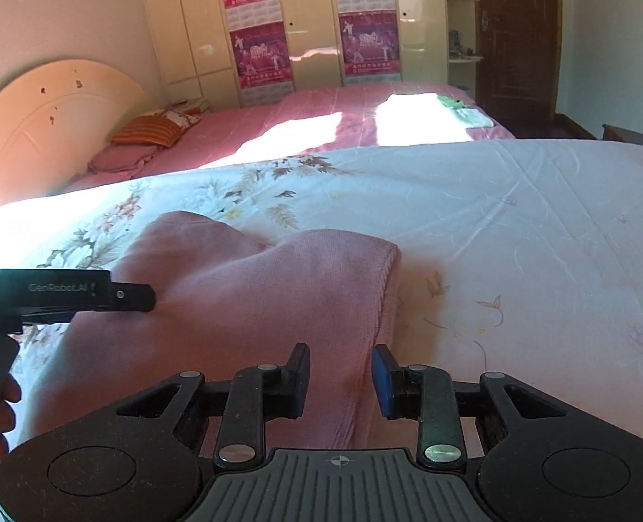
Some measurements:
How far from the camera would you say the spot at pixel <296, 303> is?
0.223 metres.
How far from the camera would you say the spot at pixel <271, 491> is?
0.047 metres.
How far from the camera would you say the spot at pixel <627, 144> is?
0.377 metres.
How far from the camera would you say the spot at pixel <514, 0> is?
1.952 metres.
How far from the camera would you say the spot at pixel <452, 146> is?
0.424 metres.
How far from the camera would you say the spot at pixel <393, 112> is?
1.256 metres.
